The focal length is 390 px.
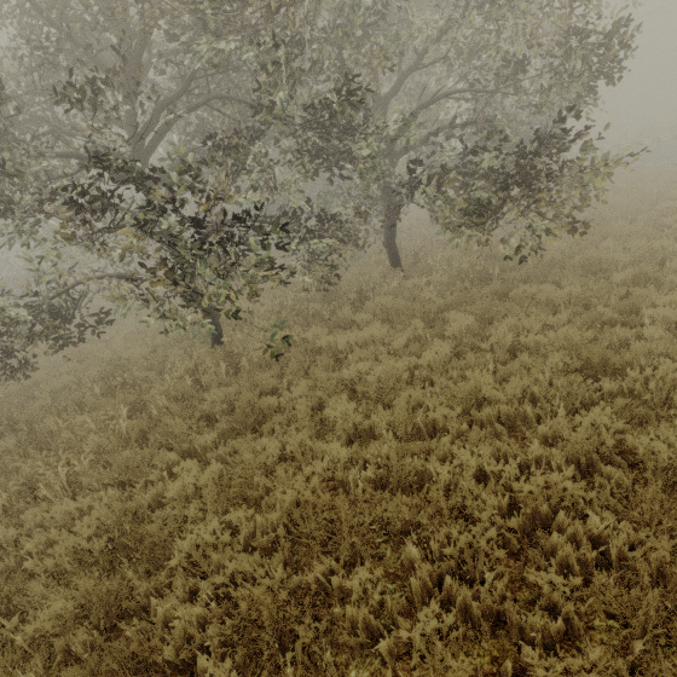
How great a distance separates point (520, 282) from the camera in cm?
961

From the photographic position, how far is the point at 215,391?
753 cm

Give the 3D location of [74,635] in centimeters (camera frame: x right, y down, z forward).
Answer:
(-266, 300, 405)

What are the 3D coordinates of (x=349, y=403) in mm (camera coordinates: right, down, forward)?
(204, 1110, 6672)

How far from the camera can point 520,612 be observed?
3.13 meters

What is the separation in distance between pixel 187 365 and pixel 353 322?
14.0 feet

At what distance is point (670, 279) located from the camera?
7.62m

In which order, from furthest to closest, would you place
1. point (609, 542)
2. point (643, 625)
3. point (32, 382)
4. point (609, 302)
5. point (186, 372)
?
point (32, 382) > point (186, 372) > point (609, 302) > point (609, 542) > point (643, 625)

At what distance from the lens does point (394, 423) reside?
5698 mm

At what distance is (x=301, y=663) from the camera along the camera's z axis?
11.0ft

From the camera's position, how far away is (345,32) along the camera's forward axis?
7.53 m

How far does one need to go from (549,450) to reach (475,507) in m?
1.20

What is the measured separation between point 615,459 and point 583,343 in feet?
6.95

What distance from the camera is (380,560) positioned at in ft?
13.2

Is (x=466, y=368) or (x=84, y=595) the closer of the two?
(x=84, y=595)

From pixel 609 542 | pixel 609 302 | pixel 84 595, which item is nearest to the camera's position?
pixel 609 542

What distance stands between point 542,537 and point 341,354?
512 centimetres

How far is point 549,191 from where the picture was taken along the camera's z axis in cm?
839

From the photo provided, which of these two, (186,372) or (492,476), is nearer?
(492,476)

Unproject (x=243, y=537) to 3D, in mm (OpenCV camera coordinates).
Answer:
(-1075, 2261, 4479)

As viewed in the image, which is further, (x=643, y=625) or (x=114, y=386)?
(x=114, y=386)

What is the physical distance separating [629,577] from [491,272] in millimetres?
8038

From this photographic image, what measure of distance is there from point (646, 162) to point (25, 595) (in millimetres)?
33263
